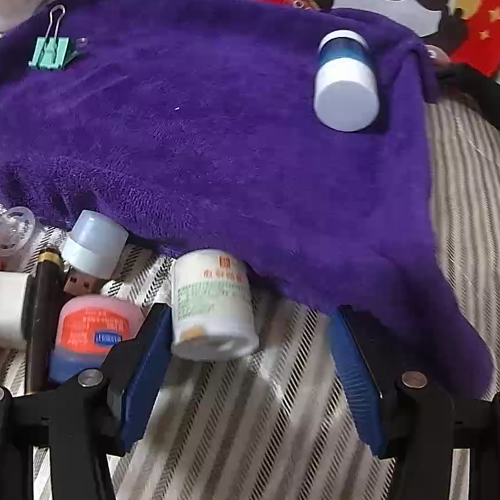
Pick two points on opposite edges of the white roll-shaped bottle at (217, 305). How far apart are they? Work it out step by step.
Real size ≈ 2.7 cm
Opposite edges: (170, 307), (253, 304)
Size in the image = √((253 - 170)² + (307 - 304)²) = 83 px
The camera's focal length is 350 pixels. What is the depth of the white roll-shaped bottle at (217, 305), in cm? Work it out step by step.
Distance from the camera = focal length · real size / size in the image = 350 · 2.7 / 83 = 11.4 cm
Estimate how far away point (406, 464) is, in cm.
4.9
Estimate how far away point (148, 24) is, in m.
0.253
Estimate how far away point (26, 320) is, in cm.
10.2
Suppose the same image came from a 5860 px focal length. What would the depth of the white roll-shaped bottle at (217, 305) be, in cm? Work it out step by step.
Distance from the camera = focal length · real size / size in the image = 5860 · 2.7 / 83 = 190.6 cm
